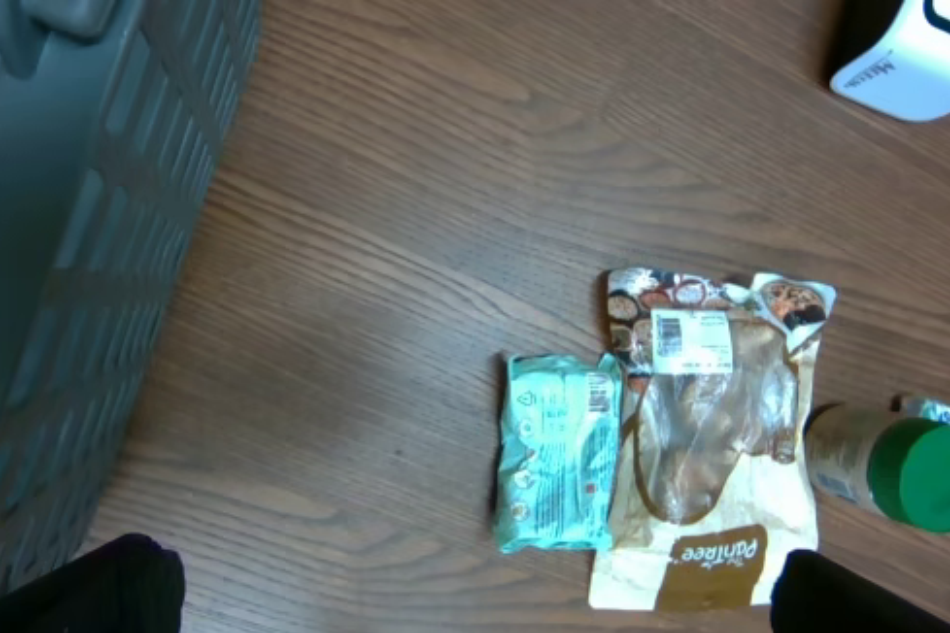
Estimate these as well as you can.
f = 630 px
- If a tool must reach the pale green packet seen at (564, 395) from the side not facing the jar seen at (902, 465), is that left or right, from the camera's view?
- Left
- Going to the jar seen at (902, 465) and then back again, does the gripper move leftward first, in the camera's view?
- No
